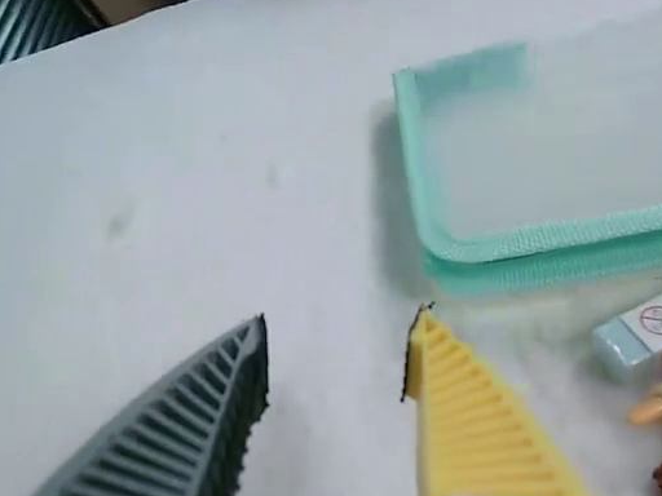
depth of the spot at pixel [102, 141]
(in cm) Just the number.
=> 37.2
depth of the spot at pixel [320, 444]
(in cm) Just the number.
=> 20.0
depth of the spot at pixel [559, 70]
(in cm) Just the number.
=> 28.9
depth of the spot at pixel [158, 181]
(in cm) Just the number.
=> 32.6
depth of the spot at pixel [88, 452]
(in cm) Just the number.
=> 8.7
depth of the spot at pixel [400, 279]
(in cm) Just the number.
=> 23.5
